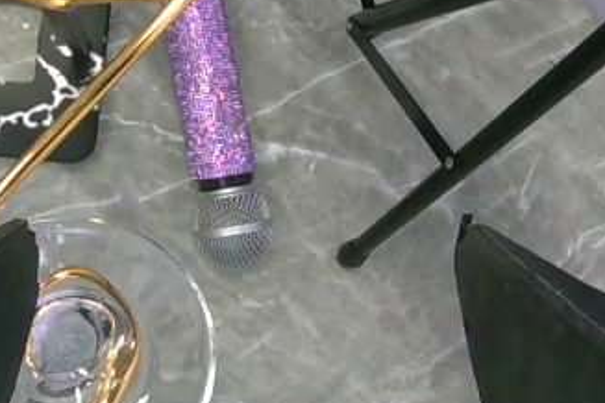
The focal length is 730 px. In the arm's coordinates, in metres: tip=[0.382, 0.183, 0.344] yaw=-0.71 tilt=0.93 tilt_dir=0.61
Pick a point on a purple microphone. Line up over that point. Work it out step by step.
Purple microphone: pixel (209, 104)
Going straight down, the gripper lands at: (107, 181)
Error right in the picture ≈ 0.058 m
Error up in the picture ≈ 0.047 m
Picture right, in the arm's axes = (cos(yaw), sin(yaw)) = (cos(-0.71), sin(-0.71)) = (0.758, -0.652)
Picture up, in the arm's axes = (-sin(yaw), cos(yaw)) = (0.652, 0.758)
Move = error right × picture right + error up × picture up = 0.058 × (0.758, -0.652) + 0.047 × (0.652, 0.758) = (0.075, -0.002) m
New position = tip + move = (0.382, 0.183) + (0.075, -0.002) = (0.457, 0.181) m
Distance to move = √(0.075² + (-0.002)²) = 0.075 m
Already lined up (within 0.02 m)? 0.075 ≥ 0.02, so no
